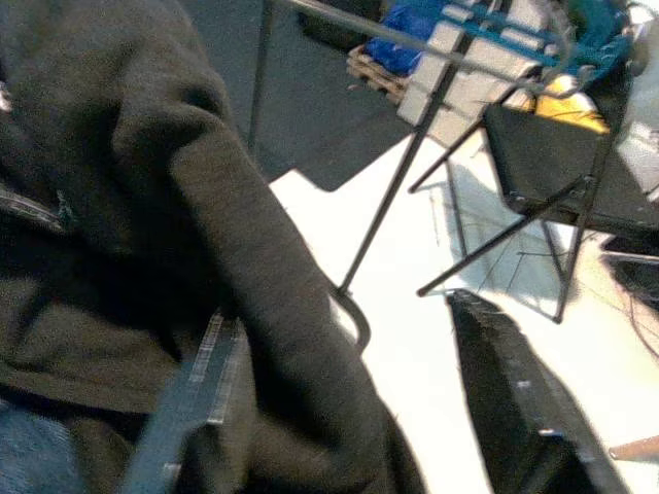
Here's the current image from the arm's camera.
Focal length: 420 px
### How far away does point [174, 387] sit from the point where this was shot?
7.8 cm.

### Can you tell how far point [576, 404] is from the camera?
7.2 cm.

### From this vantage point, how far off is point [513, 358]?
8.1 cm.

